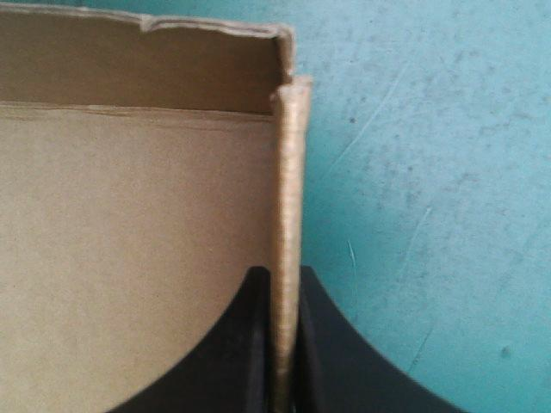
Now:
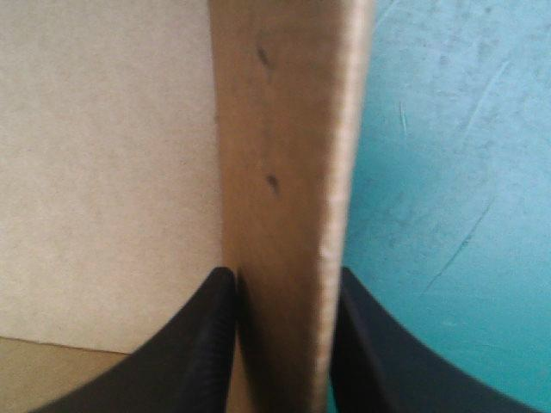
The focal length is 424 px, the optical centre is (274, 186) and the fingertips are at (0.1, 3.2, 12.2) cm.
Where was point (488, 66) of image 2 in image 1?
[416, 211]
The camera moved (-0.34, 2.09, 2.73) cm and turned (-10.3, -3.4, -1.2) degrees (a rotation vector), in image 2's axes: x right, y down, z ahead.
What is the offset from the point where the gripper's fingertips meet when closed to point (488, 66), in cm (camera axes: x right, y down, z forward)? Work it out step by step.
In image 1: (416, 211)
Lens distortion: small
Corrected for the turn = (416, 211) rotated by (10.3, 3.4, 1.2) degrees = (446, 138)
Disparity in y = 138 − 66 = 72 px
Pixels from centre = 138 − 186 = -48 px
Depth = (focal length × move down − pixels from centre × move ahead) / disparity = (424 × 2.09 − (-48) × 2.73) / 72 = (886.16 − (-131.04)) / 72 = 1017.2 / 72 = 14.1 cm
Right of the camera = (x − centre x) × depth / focal length = (488 − 274) × 14.1 / 424 = 7.1 cm
Down from the camera = (y − centre y) × depth / focal length = (66 − 186) × 14.1 / 424 = -4.0 cm
Offset = (right, down, depth) − fingertips = (7.1, -4.0, 14.1) − (0.1, 3.2, 12.2) = (7.0, -7.2, 1.9) cm
Between the fingers? no
